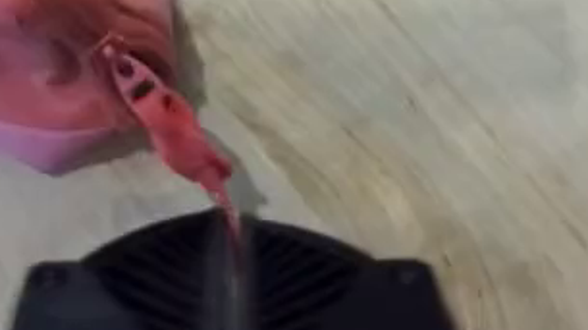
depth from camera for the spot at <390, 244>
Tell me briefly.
It's roughly 8.8 inches from the lens.
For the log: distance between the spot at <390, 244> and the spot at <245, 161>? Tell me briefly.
approx 2.1 inches
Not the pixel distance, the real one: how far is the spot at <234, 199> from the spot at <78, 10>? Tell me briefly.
About 3.0 inches apart.
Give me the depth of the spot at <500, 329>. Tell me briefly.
I'd estimate 8.4 inches.
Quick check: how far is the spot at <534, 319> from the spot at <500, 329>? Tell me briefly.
They're about 0.4 inches apart.
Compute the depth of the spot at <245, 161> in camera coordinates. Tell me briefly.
Somewhere near 9.2 inches.
